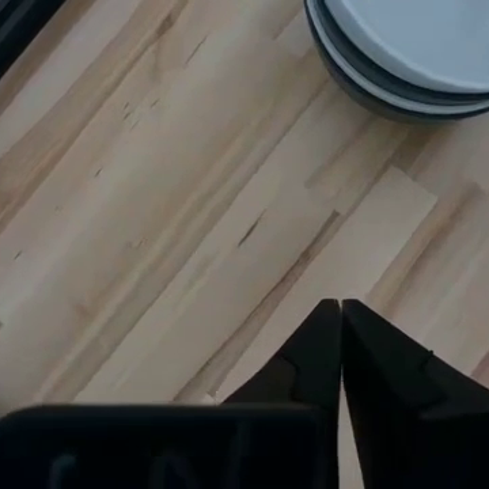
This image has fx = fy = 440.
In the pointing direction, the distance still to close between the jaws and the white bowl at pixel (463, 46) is 130 mm.
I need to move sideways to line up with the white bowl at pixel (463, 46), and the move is 64 mm right.
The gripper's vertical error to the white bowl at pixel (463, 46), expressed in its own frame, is 75 mm up.
